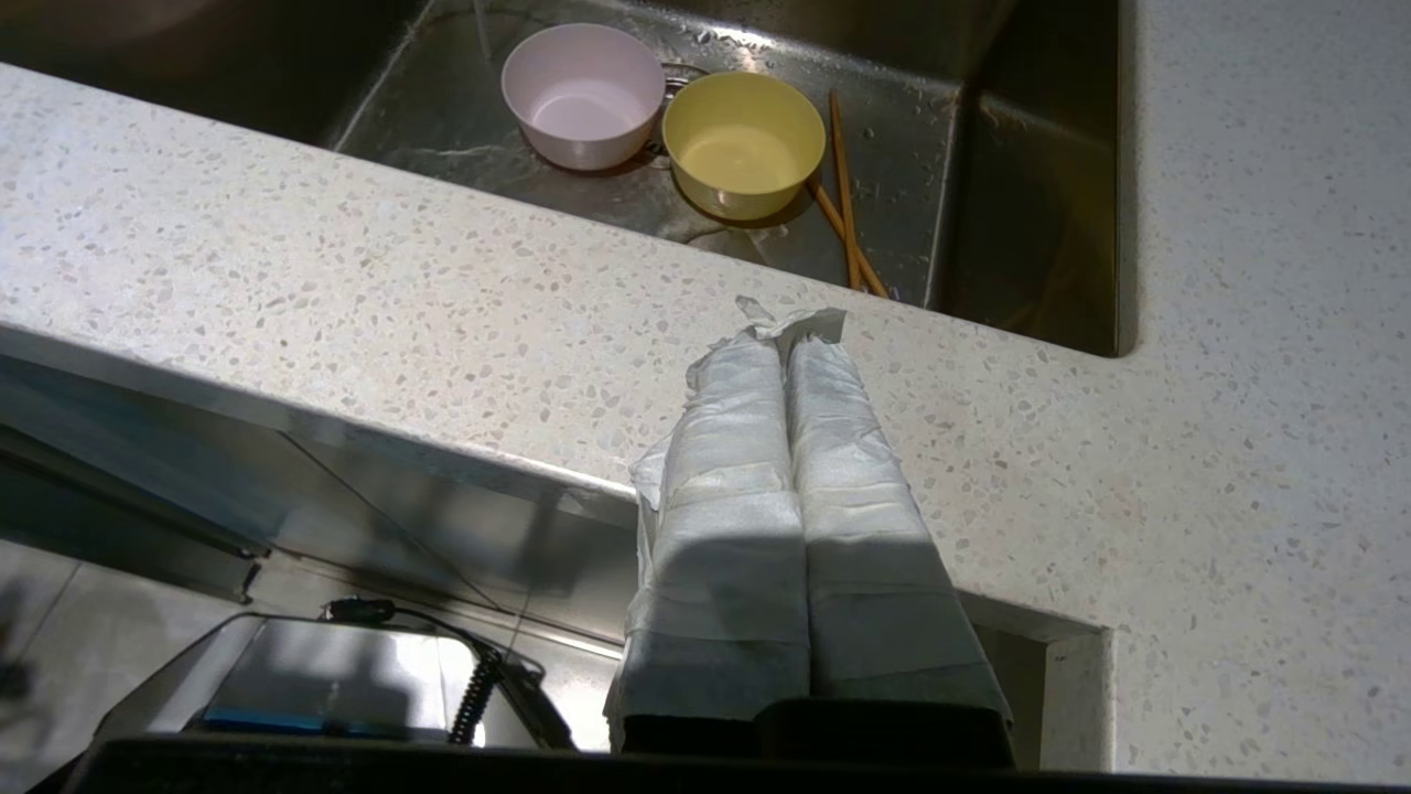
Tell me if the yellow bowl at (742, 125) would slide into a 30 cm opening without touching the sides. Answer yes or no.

yes

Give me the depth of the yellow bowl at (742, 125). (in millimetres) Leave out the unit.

567

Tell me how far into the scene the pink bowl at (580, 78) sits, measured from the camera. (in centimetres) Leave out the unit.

57.6

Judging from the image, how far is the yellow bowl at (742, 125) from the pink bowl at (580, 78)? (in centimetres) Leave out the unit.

13.8

